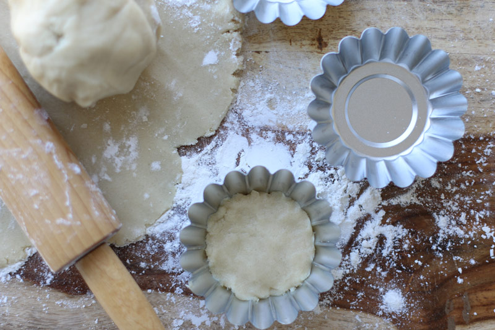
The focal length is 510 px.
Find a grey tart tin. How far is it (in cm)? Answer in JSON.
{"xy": [272, 303], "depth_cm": 31.8}
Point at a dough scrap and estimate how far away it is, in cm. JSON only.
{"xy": [259, 245], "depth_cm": 32.0}
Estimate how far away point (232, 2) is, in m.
0.327
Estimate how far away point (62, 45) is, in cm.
28.0
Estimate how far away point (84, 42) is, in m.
0.279
